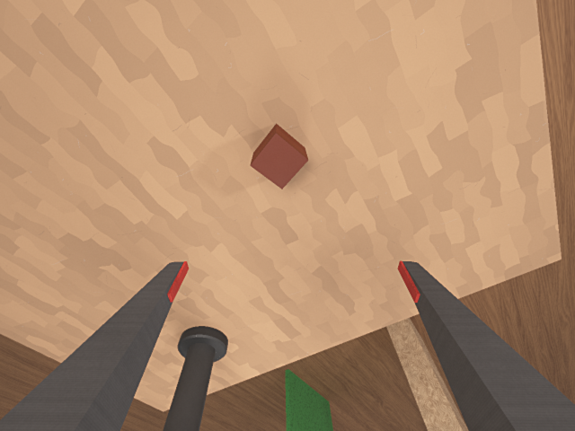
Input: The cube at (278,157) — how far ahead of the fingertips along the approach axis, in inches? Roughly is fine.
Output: 6 inches
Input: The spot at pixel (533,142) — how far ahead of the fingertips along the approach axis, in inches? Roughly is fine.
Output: 9 inches
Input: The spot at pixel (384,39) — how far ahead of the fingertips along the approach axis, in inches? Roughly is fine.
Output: 8 inches
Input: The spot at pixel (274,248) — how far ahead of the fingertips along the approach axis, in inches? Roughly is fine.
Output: 8 inches
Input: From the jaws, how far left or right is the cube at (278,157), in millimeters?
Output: Left by 13 millimeters
